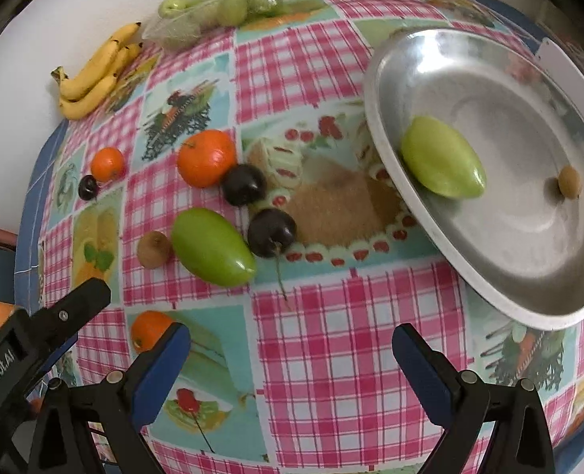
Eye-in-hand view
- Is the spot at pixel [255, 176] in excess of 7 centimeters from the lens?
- yes
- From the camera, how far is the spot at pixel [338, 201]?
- roughly 14.1 centimeters
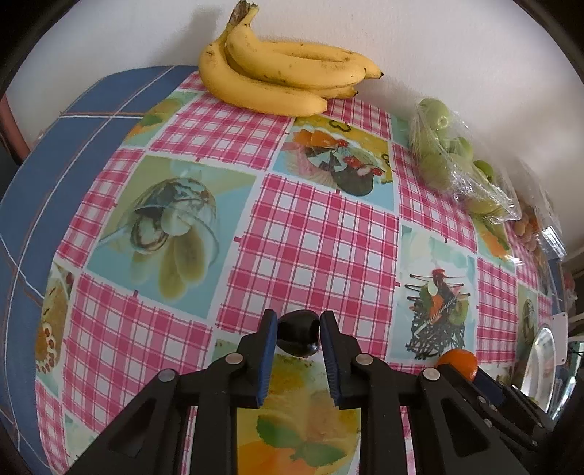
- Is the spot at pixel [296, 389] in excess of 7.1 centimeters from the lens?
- yes
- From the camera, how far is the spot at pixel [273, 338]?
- roughly 10.4 centimeters
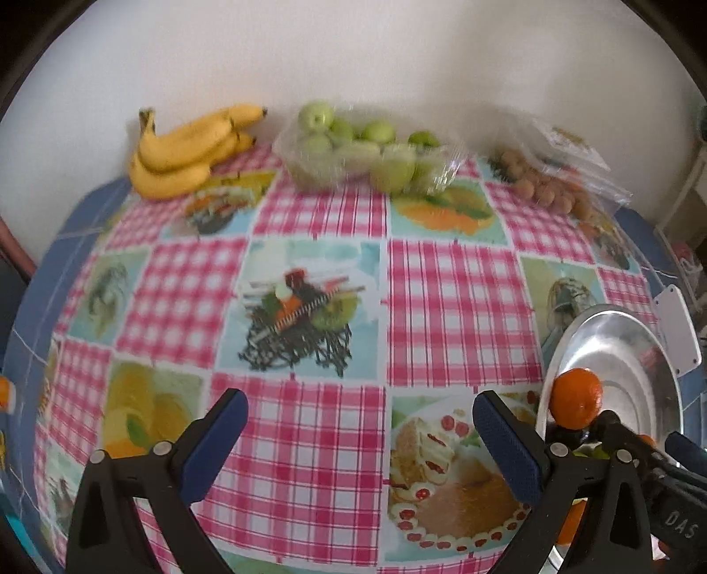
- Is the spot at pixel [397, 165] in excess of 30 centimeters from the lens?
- no
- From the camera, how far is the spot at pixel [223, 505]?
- roughly 12.8 centimeters
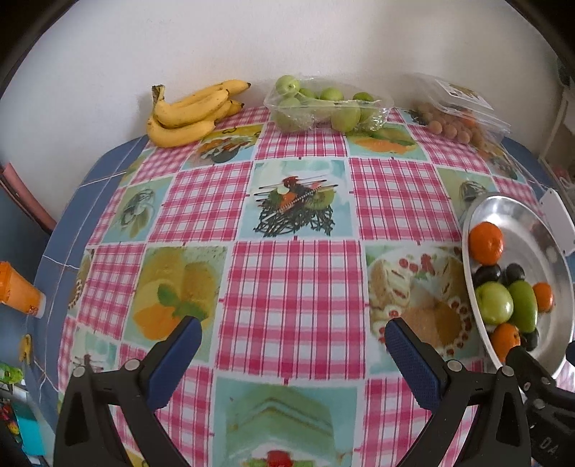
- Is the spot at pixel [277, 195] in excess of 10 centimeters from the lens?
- yes
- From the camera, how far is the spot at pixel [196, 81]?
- roughly 32.1 centimeters
